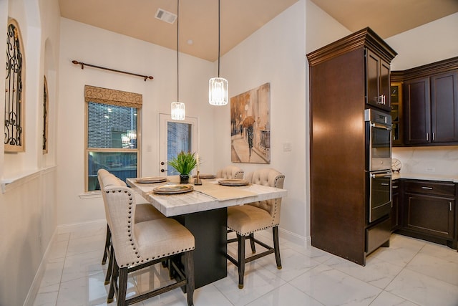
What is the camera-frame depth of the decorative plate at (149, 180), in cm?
257.6
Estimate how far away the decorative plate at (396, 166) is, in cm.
362.3
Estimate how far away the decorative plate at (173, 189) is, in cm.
189.2
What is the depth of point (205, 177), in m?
3.04
